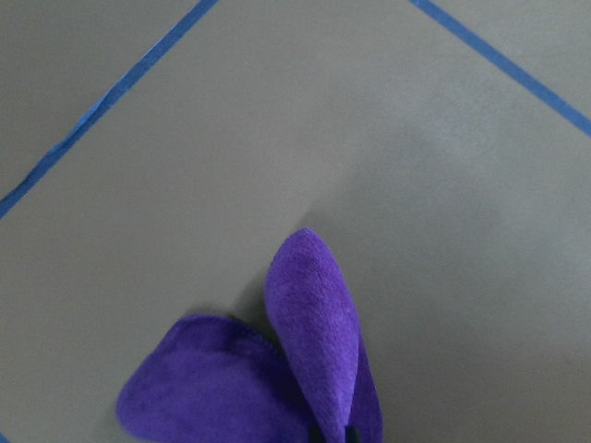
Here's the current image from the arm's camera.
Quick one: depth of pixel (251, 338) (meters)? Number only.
0.259

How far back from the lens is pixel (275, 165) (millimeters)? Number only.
285

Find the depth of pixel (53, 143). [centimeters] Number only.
28.4

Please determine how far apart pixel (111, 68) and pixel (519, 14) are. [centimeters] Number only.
29.2

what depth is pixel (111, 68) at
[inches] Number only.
11.5

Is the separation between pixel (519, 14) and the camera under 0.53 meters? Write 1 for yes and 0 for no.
1

